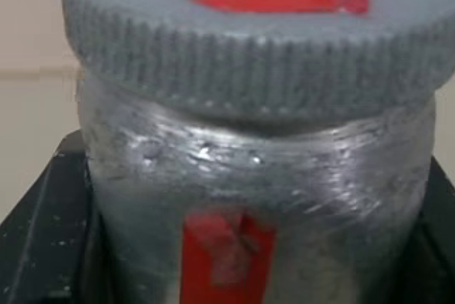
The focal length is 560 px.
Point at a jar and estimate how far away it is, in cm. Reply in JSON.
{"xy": [269, 242], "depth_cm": 5.8}
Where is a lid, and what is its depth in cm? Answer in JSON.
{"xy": [269, 19], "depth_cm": 5.3}
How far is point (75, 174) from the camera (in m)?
0.074
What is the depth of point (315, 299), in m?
0.062
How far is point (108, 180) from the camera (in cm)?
6.3
